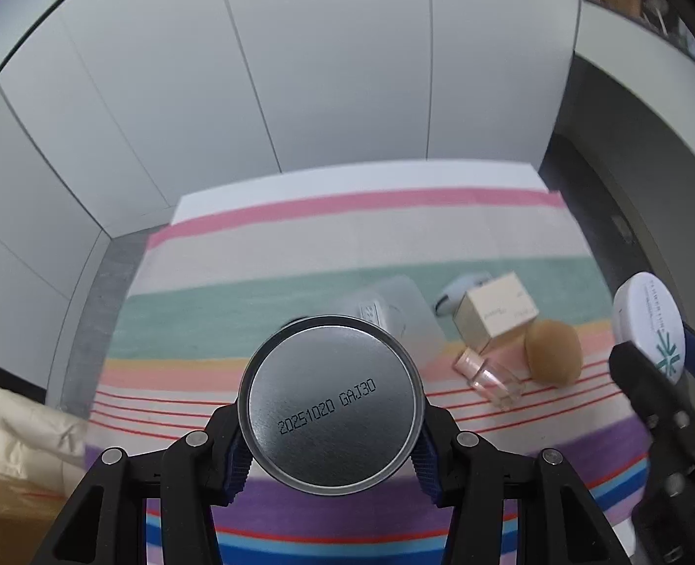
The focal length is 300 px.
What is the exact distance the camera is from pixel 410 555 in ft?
0.523

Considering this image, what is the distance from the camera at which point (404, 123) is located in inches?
31.08

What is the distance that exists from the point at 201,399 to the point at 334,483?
221 mm

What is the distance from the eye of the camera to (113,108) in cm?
60.3

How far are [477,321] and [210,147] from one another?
91.5 cm

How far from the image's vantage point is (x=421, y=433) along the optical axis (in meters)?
0.085

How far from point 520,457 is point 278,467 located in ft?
0.241

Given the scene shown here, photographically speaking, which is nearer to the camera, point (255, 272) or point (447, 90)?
point (255, 272)

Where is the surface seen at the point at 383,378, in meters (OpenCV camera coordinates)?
(0.011, 0.028, 0.087)

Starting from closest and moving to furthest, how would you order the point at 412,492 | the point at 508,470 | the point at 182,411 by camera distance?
the point at 508,470 → the point at 412,492 → the point at 182,411

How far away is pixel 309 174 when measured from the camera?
0.395 m

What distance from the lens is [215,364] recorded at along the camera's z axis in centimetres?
26.0

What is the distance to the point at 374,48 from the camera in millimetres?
591

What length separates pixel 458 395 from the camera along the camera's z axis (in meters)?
0.228

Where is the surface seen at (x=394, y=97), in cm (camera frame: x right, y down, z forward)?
(13.4, -51.1, 71.5)

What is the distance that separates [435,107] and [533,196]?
0.545 metres

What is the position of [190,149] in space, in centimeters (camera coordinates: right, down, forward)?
(-49.0, -43.6, 80.6)

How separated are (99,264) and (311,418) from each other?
1.445m

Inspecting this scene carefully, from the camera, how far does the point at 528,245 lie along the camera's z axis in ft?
0.994

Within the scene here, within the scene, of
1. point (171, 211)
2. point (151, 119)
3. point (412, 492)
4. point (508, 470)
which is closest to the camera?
point (508, 470)

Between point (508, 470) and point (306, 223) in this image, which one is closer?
point (508, 470)

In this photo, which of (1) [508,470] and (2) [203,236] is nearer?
(1) [508,470]

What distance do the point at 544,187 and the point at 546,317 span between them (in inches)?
8.62
